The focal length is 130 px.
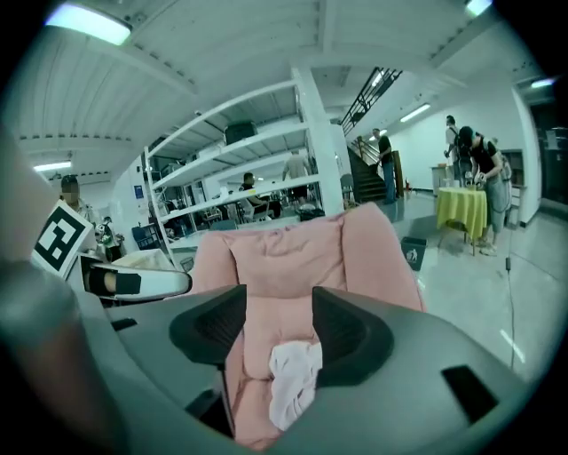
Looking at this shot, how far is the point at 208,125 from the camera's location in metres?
1.121

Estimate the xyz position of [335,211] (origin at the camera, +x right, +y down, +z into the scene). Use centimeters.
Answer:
(56.1, -12.9, 135.7)

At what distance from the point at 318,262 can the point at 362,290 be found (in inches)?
5.44

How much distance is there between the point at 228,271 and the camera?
1.329 feet

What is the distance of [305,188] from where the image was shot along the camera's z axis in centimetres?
287.2

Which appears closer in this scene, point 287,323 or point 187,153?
point 287,323

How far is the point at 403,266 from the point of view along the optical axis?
0.236 meters

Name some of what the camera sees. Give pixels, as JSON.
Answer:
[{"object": "cloth", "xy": [293, 379]}]

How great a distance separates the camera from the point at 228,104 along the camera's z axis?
0.905 meters

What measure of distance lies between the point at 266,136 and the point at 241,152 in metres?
0.365

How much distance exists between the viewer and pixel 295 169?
2.633 m

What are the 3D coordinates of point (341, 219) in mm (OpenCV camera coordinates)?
(184, -13, 396)

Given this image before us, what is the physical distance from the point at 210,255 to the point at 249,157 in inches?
54.09

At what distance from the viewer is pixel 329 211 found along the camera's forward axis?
134.8 cm

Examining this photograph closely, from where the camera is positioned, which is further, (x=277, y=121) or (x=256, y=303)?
(x=277, y=121)

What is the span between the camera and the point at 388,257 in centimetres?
26.2

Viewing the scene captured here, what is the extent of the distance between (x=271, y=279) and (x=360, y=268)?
251mm

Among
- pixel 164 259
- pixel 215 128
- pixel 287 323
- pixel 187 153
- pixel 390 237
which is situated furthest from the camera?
pixel 187 153
